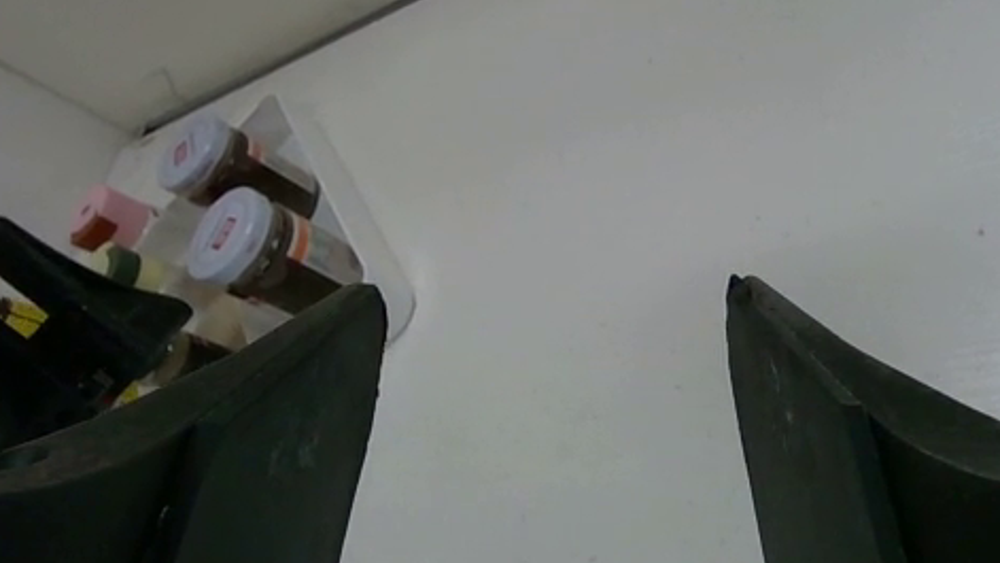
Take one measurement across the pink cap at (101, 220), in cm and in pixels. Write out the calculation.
Physical size ≈ 4.5 cm
Opposite edges: (79, 210), (138, 237)
Size in pixels = √((138 − 79)² + (237 − 210)²) = 65 px
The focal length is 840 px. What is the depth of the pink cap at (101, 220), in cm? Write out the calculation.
Distance from the camera = focal length × physical size ÷ size in pixels = 840 × 4.5 ÷ 65 = 58.2 cm
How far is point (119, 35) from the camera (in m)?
0.783
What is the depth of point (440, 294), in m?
0.505
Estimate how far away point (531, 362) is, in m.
0.441
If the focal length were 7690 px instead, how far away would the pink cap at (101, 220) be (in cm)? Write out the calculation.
Distance from the camera = focal length × physical size ÷ size in pixels = 7690 × 4.5 ÷ 65 = 532.4 cm
